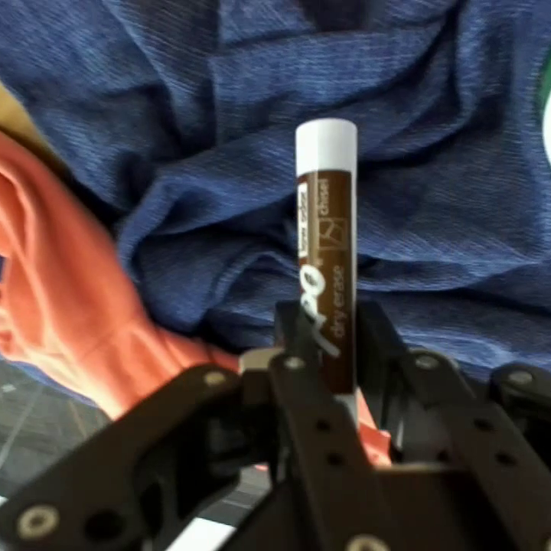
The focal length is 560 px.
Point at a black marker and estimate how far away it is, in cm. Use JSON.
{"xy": [330, 236], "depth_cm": 15.1}
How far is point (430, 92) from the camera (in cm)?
30.6
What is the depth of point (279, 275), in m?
0.409
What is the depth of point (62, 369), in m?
0.443
